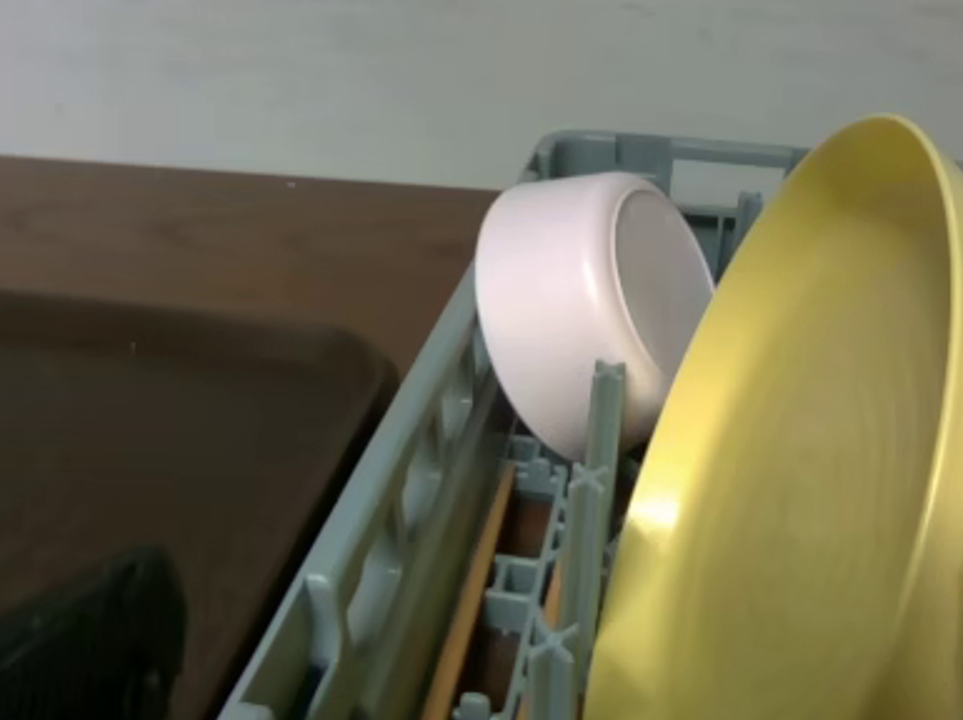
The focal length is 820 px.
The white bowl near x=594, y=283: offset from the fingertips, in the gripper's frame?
Right 8 mm, down 37 mm, forward 186 mm.
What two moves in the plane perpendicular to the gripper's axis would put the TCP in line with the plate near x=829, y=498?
Right 66 mm, down 59 mm.
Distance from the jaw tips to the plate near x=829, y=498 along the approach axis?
97 mm.
